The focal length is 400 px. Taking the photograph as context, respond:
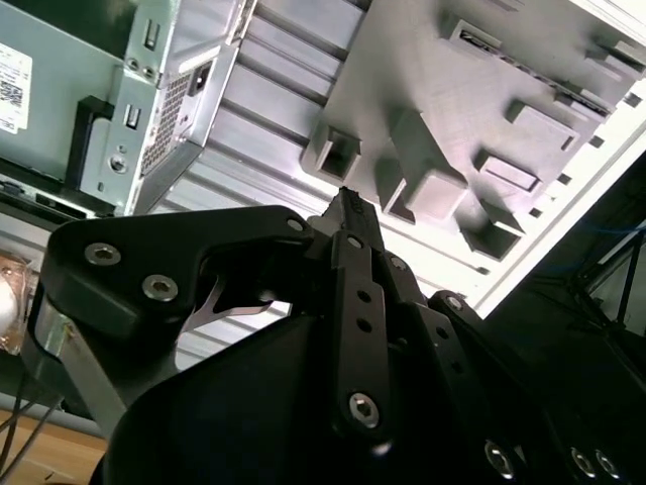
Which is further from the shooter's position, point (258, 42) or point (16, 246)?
point (16, 246)

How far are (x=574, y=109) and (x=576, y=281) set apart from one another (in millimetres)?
1171

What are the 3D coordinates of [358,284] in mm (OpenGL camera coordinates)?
(9, -11, -100)

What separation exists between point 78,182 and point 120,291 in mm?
161

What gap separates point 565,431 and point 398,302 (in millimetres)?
47

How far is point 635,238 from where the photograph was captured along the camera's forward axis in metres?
1.128

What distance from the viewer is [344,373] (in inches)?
2.81

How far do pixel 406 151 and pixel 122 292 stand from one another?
0.828ft

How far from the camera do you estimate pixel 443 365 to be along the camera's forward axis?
85 mm

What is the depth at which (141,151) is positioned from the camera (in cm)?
19.1

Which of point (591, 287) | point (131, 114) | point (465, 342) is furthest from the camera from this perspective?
point (591, 287)

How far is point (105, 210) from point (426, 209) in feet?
0.575

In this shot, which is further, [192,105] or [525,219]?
[525,219]

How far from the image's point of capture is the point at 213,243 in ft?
0.312

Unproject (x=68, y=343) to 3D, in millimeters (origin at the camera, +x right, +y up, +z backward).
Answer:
(-49, -20, -77)

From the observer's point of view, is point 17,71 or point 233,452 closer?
point 233,452

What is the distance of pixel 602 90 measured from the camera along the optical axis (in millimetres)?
320

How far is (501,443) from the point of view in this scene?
0.071 meters

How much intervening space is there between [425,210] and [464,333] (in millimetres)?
126

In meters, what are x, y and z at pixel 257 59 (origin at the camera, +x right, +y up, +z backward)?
(-0.052, 0.147, -0.325)

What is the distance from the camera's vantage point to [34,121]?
0.198 metres

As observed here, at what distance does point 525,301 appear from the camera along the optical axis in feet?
4.604

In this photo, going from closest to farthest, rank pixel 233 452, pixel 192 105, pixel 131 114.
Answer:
pixel 233 452
pixel 131 114
pixel 192 105
